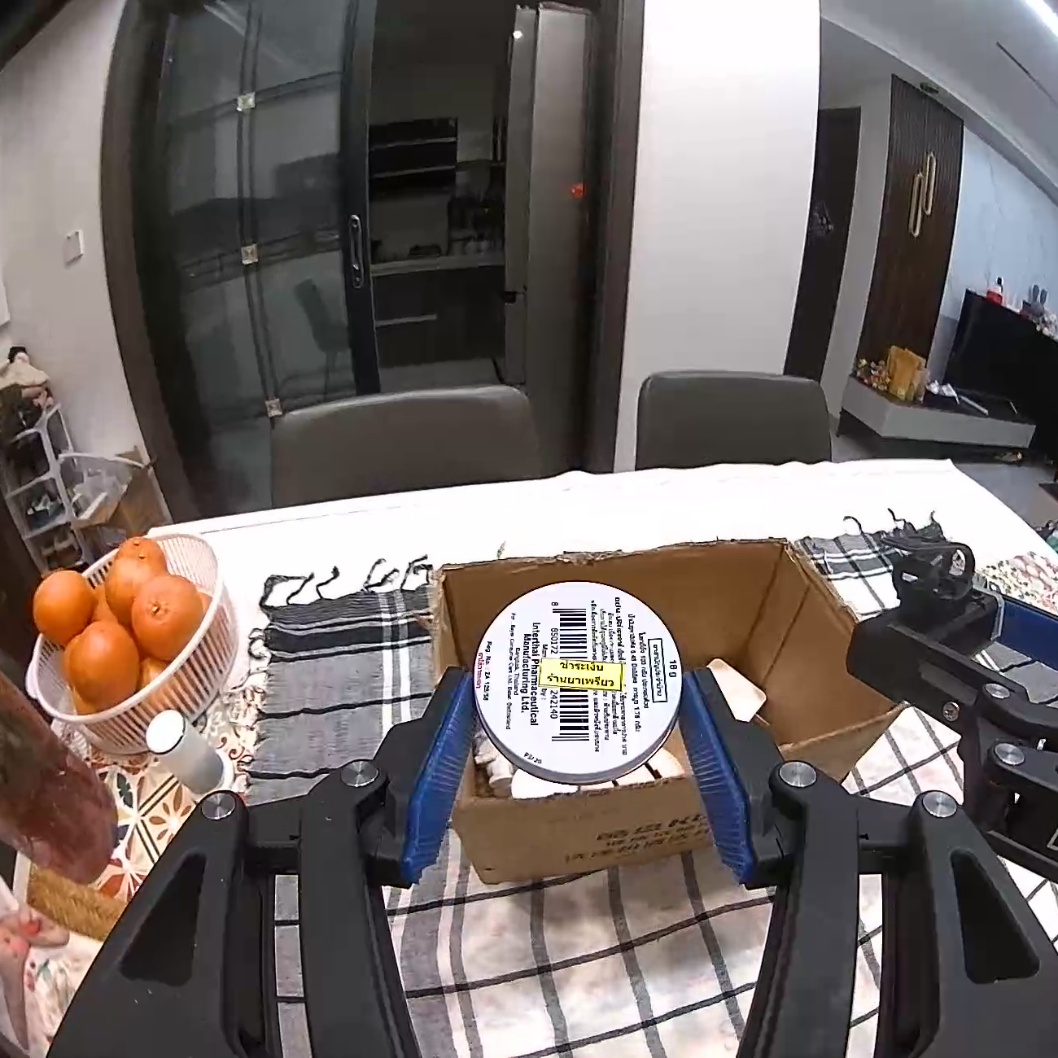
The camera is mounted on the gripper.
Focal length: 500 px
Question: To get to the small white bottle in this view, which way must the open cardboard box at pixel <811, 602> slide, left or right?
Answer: Left

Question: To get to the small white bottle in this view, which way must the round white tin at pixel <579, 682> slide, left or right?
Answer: Left

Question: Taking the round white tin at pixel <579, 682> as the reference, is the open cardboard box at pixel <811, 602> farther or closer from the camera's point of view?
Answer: Farther

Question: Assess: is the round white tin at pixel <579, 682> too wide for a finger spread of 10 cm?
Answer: No

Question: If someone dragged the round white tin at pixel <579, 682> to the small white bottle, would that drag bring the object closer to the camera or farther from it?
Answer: Farther

